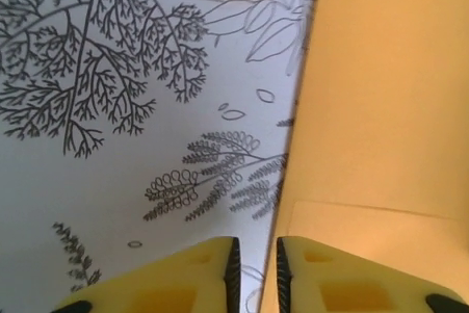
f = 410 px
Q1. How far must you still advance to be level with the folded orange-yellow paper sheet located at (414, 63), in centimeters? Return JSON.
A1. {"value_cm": 4.9}

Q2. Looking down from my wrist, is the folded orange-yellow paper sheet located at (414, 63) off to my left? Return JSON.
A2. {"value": false}

